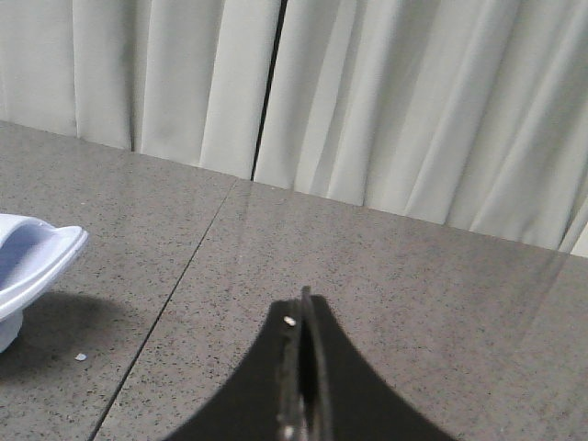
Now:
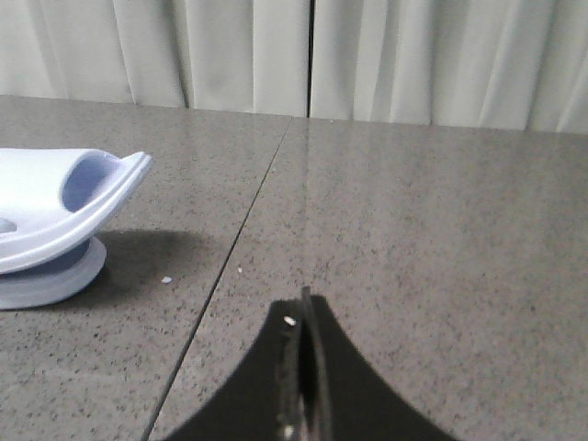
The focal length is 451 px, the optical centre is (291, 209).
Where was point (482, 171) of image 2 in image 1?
[401, 264]
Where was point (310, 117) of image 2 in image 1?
[253, 181]
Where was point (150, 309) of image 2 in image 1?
[58, 390]
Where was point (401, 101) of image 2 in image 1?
[340, 181]
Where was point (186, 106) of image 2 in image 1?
[132, 149]
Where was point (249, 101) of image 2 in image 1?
[196, 156]
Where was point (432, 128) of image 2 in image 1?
[363, 210]
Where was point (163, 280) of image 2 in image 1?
[76, 357]
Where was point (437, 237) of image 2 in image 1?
[351, 333]
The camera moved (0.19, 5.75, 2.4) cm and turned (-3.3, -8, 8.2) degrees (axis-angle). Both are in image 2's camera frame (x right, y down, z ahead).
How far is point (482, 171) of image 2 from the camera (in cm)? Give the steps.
Match in image 1: (401, 264)
Lens distortion: small
Corrected for the turn = (401, 264) rotated by (3.3, 8, -8.2) degrees = (475, 218)
Shift in y = 218 - 171 = 47 px
Pixels from centre = 218 - 209 = 9 px
Depth = (focal length * move down - pixels from centre * move ahead) / shift = (451 * 5.75 - 9 * 2.4) / 47 = (2593.25 - 21.6) / 47 = 2571.65 / 47 = 54.7 cm
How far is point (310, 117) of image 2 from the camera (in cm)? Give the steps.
Match in image 1: (253, 181)
Lens distortion: small
Corrected for the turn = (253, 181) rotated by (3.3, 8, -8.2) degrees = (310, 156)
Shift in y = 156 - 117 = 39 px
Pixels from centre = 156 - 209 = -53 px
Depth = (focal length * move down - pixels from centre * move ahead) / shift = (451 * 5.75 - (-53) * 2.4) / 39 = (2593.25 - (-127.2)) / 39 = 2720.45 / 39 = 69.8 cm
